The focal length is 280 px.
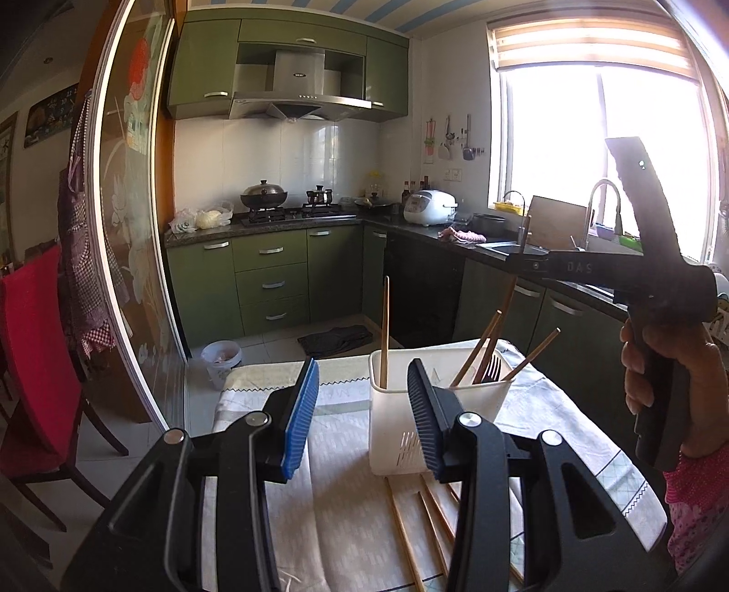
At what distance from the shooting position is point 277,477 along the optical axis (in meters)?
0.065

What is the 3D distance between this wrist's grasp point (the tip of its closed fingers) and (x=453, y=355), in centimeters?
19.1

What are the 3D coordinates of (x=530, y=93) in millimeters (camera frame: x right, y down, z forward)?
(1049, -1276, 1153)

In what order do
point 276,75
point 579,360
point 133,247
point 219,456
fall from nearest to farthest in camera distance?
point 219,456, point 579,360, point 133,247, point 276,75

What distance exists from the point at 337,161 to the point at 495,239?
1.460 meters

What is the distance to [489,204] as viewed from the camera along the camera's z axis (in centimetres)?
157.9

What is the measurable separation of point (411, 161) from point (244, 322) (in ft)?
5.596

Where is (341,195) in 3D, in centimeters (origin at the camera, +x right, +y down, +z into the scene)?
(-17.7, -86.7, 225.6)

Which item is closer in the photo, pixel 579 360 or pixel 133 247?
pixel 579 360

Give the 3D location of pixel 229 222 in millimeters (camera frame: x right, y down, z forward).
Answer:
(-886, -511, 1681)

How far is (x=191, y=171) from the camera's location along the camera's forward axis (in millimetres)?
1613

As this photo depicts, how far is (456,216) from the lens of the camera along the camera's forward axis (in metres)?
1.705

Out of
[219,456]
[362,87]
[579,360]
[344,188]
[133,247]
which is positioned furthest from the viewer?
[344,188]

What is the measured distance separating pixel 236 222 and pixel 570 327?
1.908 m

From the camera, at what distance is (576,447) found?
294 millimetres

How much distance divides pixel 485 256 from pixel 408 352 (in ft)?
2.982

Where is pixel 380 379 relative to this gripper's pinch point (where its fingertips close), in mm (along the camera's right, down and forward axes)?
(19, 47, 145)

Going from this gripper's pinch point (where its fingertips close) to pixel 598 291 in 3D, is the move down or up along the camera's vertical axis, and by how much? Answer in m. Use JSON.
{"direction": "up", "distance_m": 0.057}

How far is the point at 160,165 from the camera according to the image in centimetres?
125.7

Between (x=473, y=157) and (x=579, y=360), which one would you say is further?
(x=473, y=157)

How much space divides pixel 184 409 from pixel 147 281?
65.8 centimetres

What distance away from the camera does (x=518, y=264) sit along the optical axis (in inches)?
8.28

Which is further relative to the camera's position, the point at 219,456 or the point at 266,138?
the point at 266,138

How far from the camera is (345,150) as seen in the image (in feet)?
7.022

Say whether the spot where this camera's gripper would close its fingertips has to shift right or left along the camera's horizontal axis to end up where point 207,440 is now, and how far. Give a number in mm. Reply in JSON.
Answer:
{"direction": "left", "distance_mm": 49}

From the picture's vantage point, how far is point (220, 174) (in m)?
1.734

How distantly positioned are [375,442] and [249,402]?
0.801 feet
